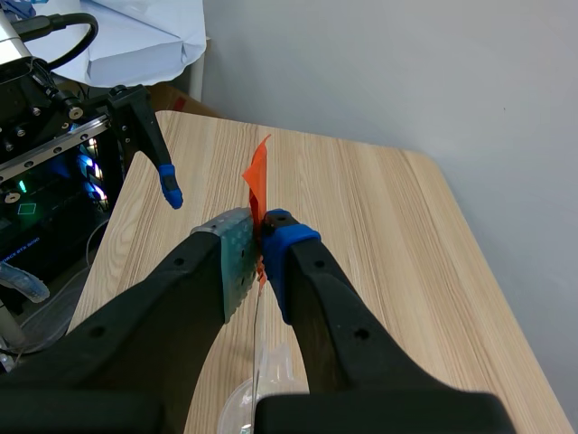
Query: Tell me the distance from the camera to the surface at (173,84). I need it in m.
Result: The depth is 1.000 m.
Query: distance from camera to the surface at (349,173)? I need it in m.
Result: I'd estimate 0.674 m.
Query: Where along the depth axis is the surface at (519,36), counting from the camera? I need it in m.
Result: Roughly 0.590 m from the viewpoint.
